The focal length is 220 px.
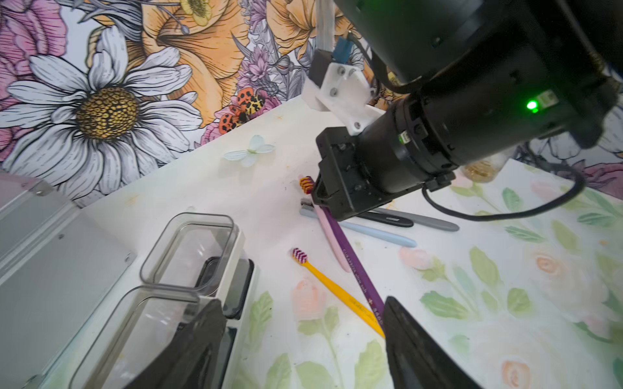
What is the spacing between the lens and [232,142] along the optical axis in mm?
540

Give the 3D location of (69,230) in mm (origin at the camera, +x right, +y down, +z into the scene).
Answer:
(-274, 46, 255)

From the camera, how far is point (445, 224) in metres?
0.338

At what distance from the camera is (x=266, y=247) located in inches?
13.41

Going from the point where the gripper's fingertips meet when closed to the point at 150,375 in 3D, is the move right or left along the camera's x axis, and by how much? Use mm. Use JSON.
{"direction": "left", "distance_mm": 41}

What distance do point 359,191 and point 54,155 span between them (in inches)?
20.50

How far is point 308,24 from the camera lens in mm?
621

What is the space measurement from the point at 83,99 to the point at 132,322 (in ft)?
1.261

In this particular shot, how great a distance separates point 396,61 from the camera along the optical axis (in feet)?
0.350

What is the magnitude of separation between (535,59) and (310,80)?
0.160 metres

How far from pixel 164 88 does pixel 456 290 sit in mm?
597

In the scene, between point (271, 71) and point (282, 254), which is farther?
point (271, 71)

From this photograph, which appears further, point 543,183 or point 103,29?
point 543,183

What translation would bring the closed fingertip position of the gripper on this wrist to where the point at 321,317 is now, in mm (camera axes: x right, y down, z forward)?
(20, 99, 175)

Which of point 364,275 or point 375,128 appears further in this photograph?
point 364,275

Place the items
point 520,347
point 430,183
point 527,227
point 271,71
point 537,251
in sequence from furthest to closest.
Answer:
point 271,71 → point 527,227 → point 537,251 → point 520,347 → point 430,183

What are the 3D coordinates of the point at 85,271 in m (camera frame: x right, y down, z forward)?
(-0.277, 0.098, 0.276)

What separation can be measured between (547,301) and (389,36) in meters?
0.361

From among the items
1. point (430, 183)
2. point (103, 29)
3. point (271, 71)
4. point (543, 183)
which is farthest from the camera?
point (271, 71)

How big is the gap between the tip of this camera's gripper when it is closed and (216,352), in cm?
3.7

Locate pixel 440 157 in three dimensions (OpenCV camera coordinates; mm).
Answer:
(82, -18, 132)

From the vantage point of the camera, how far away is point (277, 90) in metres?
0.649

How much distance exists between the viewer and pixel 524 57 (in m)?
0.092

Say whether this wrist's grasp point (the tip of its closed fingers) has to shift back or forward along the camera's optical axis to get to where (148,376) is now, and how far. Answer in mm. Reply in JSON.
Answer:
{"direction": "back", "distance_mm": 38}

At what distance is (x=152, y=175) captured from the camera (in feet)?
1.555

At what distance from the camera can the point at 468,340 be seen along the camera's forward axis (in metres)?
0.244

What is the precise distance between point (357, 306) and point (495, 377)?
14.5 cm
